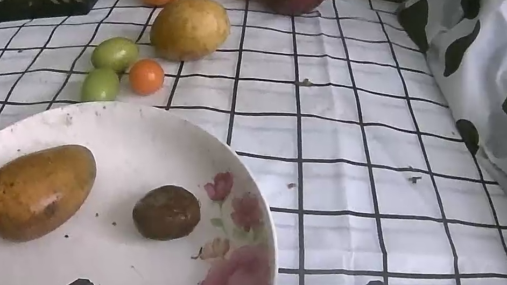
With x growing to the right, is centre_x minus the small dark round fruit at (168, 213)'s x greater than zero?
yes

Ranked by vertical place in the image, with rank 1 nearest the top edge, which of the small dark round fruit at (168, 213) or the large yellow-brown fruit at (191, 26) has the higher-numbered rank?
the small dark round fruit

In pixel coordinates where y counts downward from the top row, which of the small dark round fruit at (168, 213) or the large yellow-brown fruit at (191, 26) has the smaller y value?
the large yellow-brown fruit

